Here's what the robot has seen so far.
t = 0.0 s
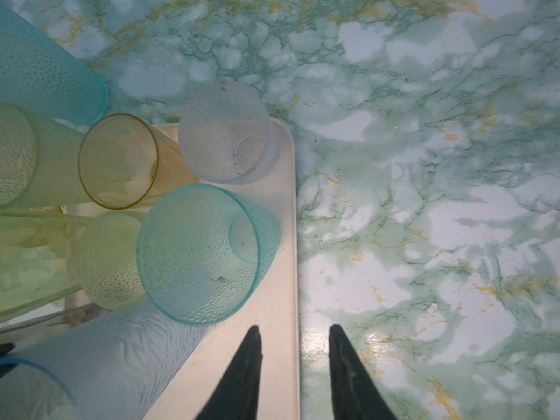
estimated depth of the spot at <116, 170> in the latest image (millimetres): 232
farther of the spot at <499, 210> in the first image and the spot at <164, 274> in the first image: spot at <499, 210> in the first image
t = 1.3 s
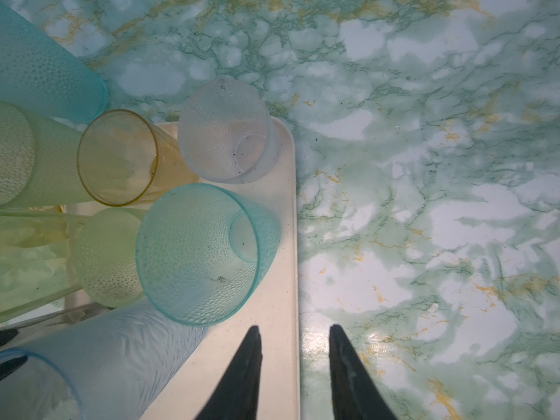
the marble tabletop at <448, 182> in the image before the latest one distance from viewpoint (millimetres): 223
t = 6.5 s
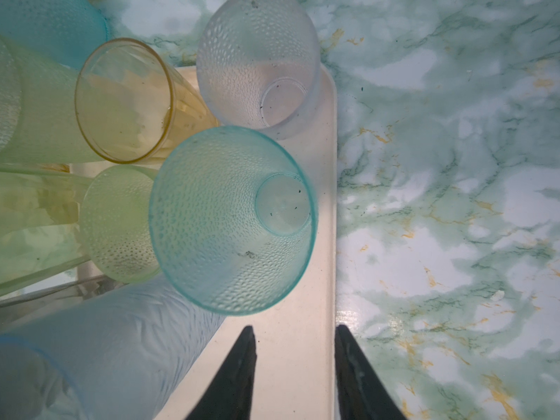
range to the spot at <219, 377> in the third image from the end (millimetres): 262
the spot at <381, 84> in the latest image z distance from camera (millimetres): 191
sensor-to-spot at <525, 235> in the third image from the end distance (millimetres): 210
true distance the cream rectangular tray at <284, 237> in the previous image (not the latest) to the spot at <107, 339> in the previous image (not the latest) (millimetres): 154
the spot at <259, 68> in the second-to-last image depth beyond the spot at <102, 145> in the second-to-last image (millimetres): 45
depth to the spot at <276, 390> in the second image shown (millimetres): 248
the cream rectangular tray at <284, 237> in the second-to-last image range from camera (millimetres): 247
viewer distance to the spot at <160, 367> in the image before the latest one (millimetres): 183
